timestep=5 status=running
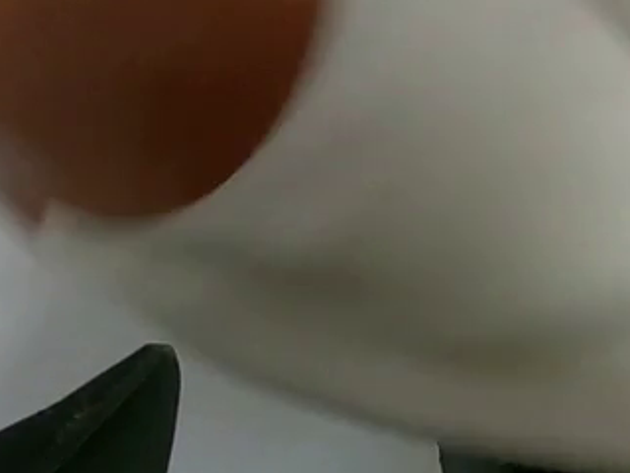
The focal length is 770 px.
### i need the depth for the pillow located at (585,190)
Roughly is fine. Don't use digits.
fifteen centimetres

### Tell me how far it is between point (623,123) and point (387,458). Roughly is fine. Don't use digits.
nine centimetres

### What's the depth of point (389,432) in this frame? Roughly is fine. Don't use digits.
eighteen centimetres

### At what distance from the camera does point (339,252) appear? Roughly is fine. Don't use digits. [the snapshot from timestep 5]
sixteen centimetres

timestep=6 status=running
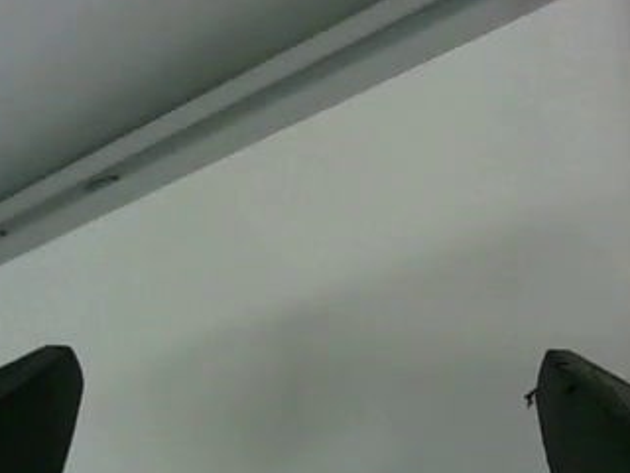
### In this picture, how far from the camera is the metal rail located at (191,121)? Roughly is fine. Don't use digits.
thirty-three centimetres

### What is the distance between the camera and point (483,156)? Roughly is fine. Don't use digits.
twenty-five centimetres

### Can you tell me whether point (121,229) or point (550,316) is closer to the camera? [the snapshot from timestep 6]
point (550,316)

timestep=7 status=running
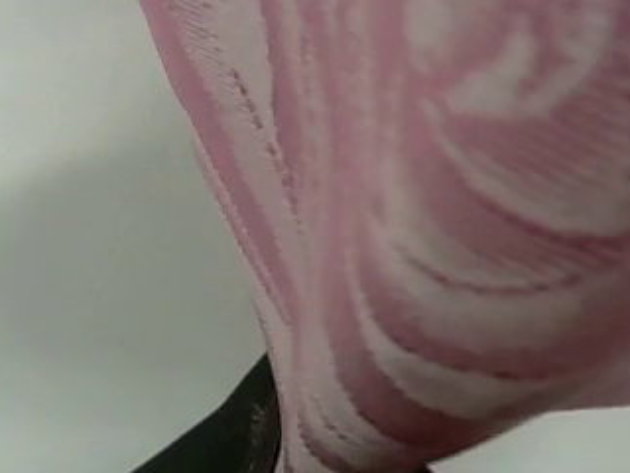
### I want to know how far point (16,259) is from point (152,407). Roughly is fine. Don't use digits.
five centimetres

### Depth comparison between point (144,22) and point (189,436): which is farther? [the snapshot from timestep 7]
point (144,22)

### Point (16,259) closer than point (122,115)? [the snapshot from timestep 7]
no

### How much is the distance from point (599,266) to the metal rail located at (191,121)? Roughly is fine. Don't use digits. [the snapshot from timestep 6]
eighteen centimetres

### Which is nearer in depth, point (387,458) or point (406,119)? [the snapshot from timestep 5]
point (406,119)

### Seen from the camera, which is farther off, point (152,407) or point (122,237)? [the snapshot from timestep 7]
point (152,407)

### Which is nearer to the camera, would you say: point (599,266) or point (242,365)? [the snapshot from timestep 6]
point (599,266)

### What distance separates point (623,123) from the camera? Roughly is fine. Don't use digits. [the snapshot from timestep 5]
fifteen centimetres

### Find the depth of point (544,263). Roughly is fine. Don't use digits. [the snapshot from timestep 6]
twenty-four centimetres

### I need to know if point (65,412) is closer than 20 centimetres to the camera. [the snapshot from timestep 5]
yes

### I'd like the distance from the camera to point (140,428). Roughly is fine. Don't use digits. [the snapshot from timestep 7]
nineteen centimetres

